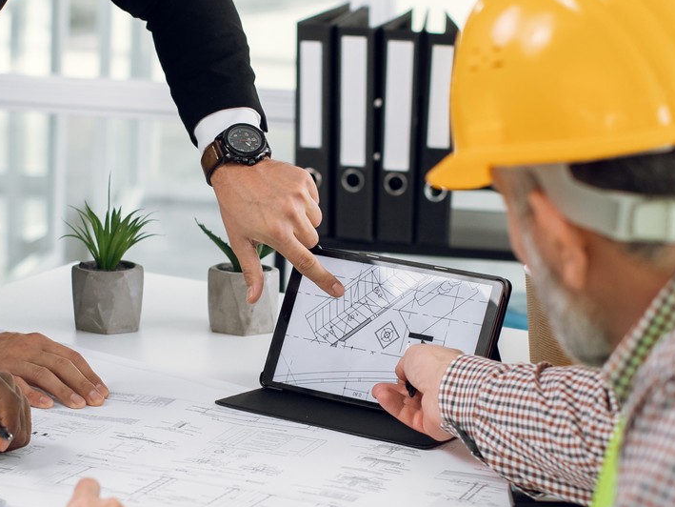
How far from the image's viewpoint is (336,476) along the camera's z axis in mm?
1632

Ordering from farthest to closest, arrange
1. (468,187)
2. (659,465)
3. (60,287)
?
1. (60,287)
2. (468,187)
3. (659,465)

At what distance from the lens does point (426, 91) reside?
9.32ft

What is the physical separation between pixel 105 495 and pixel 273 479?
0.17 metres

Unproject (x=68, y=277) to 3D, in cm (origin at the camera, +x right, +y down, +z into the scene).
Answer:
(-42, 4, 243)

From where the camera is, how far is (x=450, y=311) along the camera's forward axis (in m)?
1.84

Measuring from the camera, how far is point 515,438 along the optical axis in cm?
159

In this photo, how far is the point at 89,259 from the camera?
2.17 metres

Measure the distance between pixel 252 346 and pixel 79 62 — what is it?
7.15 feet

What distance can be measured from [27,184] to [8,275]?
0.36 metres

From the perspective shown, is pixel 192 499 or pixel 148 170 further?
pixel 148 170

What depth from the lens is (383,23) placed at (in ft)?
9.95

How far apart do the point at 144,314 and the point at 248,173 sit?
269 millimetres

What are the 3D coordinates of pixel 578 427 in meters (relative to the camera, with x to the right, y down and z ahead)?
(0.23, 0.17, 1.55)

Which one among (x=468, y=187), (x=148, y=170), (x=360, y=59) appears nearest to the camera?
(x=468, y=187)

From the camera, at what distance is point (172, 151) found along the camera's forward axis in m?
5.60

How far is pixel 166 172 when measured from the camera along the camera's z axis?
5426 millimetres

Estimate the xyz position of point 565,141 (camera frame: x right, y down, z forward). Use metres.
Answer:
(0.15, -0.08, 1.09)

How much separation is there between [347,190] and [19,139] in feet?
6.63

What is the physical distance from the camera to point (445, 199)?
2879 mm

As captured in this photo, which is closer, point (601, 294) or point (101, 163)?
point (601, 294)

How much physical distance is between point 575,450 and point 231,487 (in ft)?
1.12

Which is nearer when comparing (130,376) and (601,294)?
(601,294)
